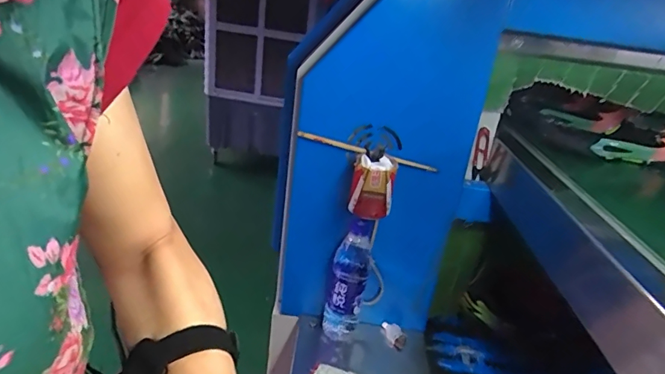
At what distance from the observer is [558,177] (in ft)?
2.00

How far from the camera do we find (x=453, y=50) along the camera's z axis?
72.1cm

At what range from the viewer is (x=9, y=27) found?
0.18 metres

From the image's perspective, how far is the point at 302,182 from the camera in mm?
788

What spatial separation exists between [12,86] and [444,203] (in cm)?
68.8

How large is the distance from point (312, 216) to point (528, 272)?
18.49 inches

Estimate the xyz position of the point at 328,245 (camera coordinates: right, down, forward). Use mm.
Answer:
(-7, 104, 815)

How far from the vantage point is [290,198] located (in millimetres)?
815

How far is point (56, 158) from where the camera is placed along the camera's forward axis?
208mm

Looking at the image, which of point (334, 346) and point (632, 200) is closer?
point (632, 200)

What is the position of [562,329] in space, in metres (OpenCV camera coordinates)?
(0.441, 0.273, 0.877)

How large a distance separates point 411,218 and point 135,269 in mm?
553

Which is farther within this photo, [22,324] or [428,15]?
[428,15]

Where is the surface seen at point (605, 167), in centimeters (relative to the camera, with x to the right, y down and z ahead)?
(42.8, -3.1, 71.7)

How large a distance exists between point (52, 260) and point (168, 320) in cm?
15.4

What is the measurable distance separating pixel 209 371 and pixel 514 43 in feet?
2.08

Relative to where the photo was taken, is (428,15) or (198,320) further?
(428,15)

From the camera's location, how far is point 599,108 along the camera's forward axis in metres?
0.86

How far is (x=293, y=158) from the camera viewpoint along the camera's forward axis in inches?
30.83

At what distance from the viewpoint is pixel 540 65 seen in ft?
2.30

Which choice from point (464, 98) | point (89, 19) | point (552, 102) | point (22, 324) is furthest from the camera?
point (552, 102)

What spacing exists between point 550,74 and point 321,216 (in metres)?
0.44

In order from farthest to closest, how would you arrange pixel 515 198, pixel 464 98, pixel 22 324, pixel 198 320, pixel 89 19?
pixel 464 98
pixel 515 198
pixel 198 320
pixel 89 19
pixel 22 324
